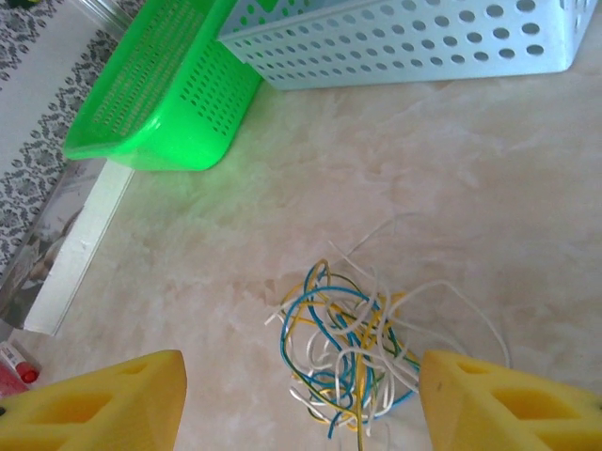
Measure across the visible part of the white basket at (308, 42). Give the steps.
Real size: about 27.3 cm
Edges: (225, 44), (579, 44)
Size in the image = 579 - 225 = 354 px
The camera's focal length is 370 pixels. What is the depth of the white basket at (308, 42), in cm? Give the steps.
Depth = focal length * real size / size in the image = 370 * 27.3 / 354 = 28.5 cm
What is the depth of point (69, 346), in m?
0.430
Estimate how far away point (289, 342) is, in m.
0.248
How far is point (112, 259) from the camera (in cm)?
46.0
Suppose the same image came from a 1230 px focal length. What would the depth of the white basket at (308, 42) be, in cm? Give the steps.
Depth = focal length * real size / size in the image = 1230 * 27.3 / 354 = 94.9 cm
